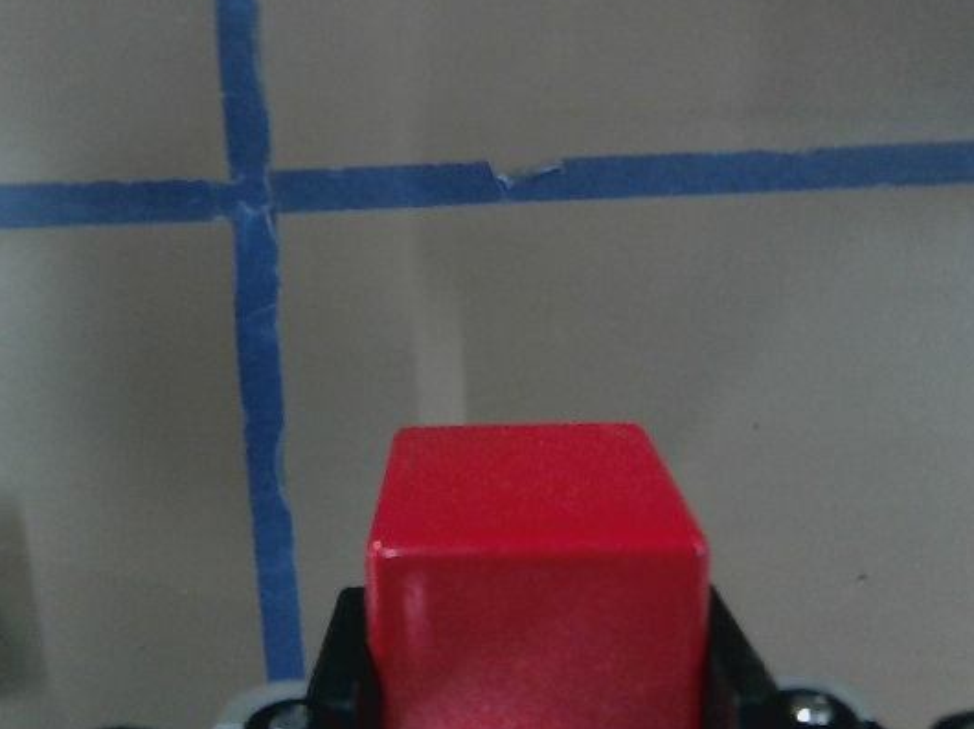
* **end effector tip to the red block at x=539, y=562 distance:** 4 centimeters
